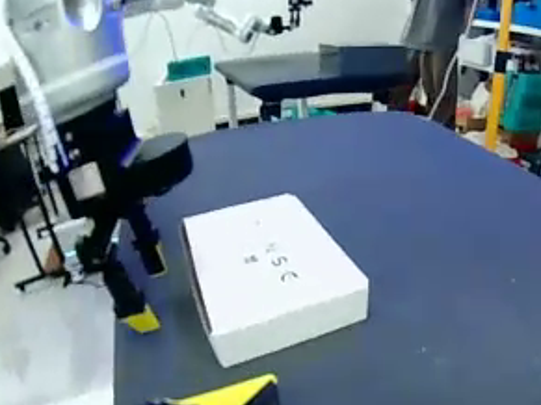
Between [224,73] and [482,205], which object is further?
[224,73]

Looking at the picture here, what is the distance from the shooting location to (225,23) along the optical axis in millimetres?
2174

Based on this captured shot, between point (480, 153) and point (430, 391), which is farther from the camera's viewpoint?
point (480, 153)

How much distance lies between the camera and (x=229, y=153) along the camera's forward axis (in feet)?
2.629

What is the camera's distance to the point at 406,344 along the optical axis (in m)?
0.310

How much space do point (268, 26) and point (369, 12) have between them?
5.609 ft

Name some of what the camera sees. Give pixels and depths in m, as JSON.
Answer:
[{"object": "box", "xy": [274, 274], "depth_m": 0.368}]

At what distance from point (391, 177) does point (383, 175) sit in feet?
0.046

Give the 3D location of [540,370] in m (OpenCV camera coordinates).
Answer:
(0.219, 0.145, 0.249)

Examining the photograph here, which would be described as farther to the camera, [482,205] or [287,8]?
[287,8]

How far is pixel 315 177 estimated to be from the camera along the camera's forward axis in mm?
654

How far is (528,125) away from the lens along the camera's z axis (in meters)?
2.389

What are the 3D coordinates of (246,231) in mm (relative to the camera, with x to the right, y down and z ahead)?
(-28, 32, 442)

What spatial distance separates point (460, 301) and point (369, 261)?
4.57 inches

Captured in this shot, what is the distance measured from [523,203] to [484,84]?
3.095m

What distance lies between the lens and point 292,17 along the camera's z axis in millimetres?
1750

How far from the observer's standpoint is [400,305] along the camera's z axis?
0.356m

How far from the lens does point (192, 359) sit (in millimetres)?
332
